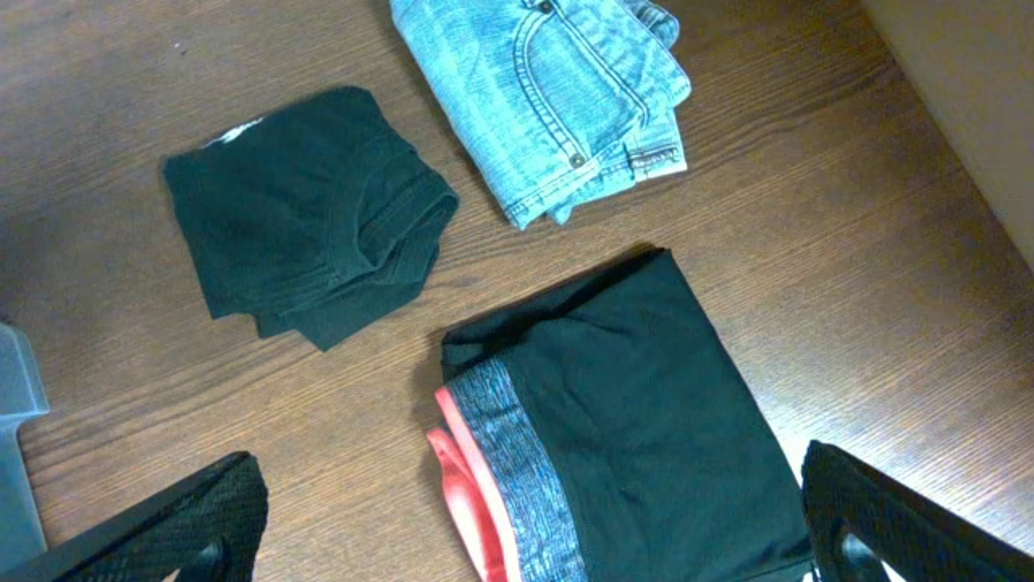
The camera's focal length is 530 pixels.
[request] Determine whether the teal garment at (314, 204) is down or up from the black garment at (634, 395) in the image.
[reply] Up.
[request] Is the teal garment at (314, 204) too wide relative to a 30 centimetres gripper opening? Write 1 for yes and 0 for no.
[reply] 0
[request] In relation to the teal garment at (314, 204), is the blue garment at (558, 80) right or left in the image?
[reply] Right.
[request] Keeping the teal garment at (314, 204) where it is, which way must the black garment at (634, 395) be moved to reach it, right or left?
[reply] Left.
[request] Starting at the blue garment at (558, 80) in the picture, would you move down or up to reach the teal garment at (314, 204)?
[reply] Down.
